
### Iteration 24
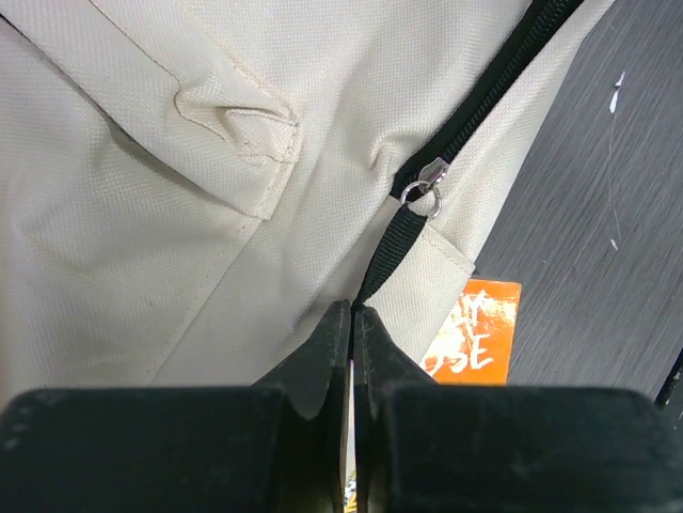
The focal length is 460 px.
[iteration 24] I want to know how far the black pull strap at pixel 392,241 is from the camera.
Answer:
approx. 5.8 inches
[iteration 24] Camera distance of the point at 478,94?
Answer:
approx. 5.7 inches

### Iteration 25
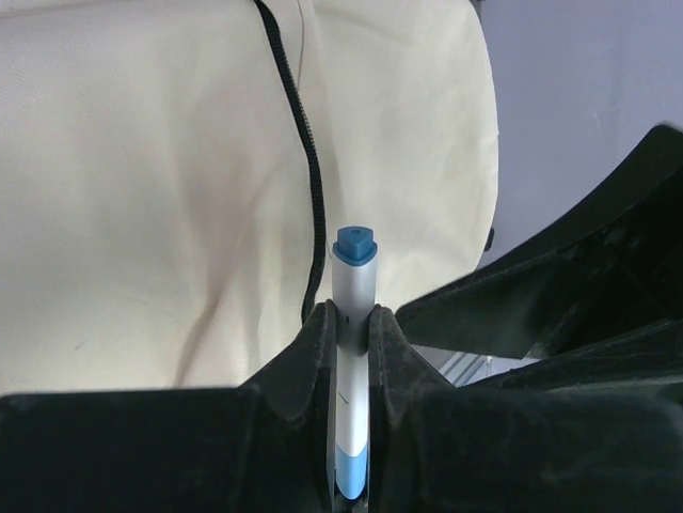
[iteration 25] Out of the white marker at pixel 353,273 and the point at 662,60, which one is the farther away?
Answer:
the point at 662,60
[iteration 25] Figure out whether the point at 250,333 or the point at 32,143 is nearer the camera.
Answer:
the point at 32,143
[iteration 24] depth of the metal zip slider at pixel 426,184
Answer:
approx. 5.7 inches
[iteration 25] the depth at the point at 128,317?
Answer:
approx. 6.7 inches
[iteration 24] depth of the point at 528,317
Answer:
approx. 10.1 inches
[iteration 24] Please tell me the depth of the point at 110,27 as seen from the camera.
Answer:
approx. 5.1 inches
